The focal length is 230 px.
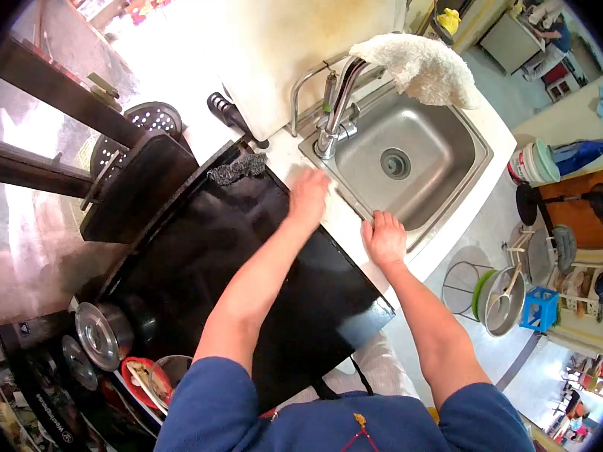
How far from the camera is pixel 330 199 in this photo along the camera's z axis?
0.514 m

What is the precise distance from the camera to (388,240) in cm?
46.9

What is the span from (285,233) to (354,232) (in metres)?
0.180

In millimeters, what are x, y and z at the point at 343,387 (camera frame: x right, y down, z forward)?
(101, 377, 442)

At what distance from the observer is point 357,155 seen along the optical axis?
67.7cm

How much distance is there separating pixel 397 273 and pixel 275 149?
0.382 metres

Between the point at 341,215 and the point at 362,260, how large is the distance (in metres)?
0.112

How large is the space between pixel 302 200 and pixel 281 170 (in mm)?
117

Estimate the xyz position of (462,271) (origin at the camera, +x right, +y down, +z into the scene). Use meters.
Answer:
(1.114, 0.304, 1.304)

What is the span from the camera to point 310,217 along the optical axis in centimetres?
44.2

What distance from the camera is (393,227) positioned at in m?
0.485

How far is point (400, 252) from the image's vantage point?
0.475 meters

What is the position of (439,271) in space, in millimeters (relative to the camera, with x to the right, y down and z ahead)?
(845, 267, 1220)

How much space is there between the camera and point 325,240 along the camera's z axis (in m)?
0.514

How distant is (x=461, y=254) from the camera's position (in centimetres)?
127.8

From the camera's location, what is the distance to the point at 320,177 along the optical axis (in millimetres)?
452
